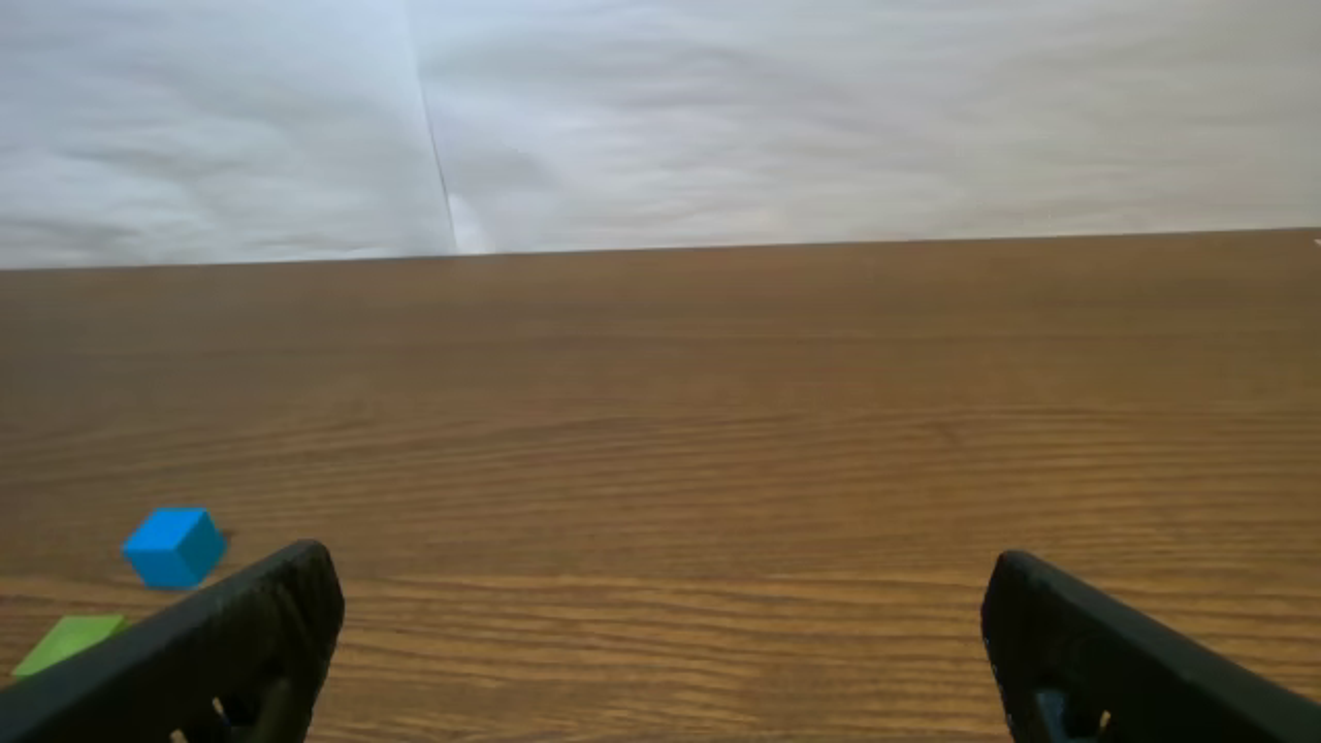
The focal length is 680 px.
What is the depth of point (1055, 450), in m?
0.37
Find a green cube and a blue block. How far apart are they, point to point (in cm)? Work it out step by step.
Green cube: at (75, 632), depth ≈ 26.7 cm
Blue block: at (176, 543), depth ≈ 31.0 cm
Offset across the image ≈ 2.6 cm
Depth offset = 31.0 − 26.7 = 4.3 cm
Straight-line distance = √(offset across the image² + depth offset²) = √(2.6² + 4.3²) = 5.0 cm
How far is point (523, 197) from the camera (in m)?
0.61
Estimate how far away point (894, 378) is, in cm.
43.7
